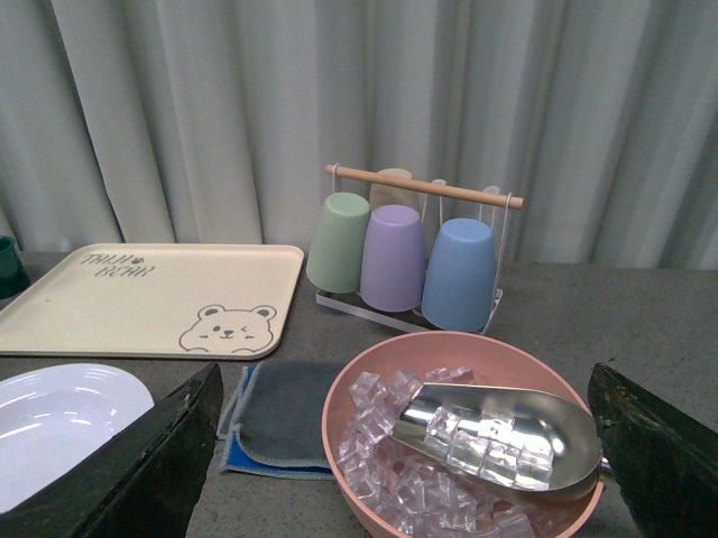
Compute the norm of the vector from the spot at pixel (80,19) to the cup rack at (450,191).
approx. 0.503 m
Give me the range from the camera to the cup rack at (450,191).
approx. 0.530 m
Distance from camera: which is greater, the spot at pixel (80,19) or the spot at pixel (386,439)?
the spot at pixel (80,19)
